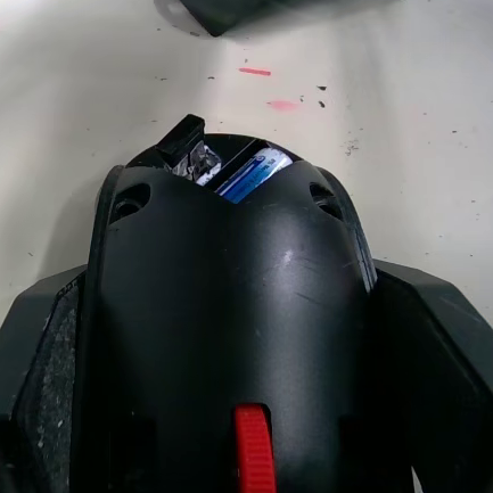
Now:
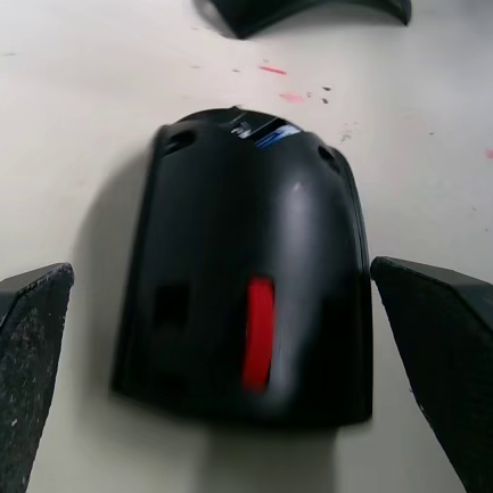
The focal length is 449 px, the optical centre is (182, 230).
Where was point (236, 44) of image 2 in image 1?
[209, 44]
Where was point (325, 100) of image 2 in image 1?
[321, 103]
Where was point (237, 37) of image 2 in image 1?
[209, 34]
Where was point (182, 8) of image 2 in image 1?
[144, 5]
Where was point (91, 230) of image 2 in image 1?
hidden
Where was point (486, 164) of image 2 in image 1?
out of view
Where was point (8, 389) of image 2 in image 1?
on the gripper
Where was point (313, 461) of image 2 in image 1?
out of view
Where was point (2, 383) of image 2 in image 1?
on the gripper
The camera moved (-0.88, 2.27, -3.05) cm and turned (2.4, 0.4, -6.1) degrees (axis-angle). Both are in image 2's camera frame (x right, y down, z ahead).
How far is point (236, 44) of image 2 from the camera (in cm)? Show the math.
In image 1: (209, 44)
Lens distortion: small
With the camera's turn undone = (209, 44) rotated by (-2.4, -0.4, 6.1) degrees = (224, 69)
Parallax in y = 69 - 44 = 25 px
Pixels from centre = 69 - 230 = -161 px
Depth = (focal length × move down - pixels from centre × move ahead) / parallax = (449 × 2.27 - (-161) × (-3.05)) / 25 = (1019.23 - 491.05) / 25 = 528.18 / 25 = 21.1 cm
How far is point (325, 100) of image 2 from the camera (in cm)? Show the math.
In image 1: (321, 103)
Lens distortion: small
With the camera's turn undone = (321, 103) rotated by (-2.4, -0.4, 6.1) degrees = (328, 138)
Parallax in y = 138 - 100 = 38 px
Pixels from centre = 138 - 230 = -92 px
Depth = (focal length × move down - pixels from centre × move ahead) / parallax = (449 × 2.27 - (-92) × (-3.05)) / 38 = (1019.23 - 280.6) / 38 = 738.63 / 38 = 19.4 cm
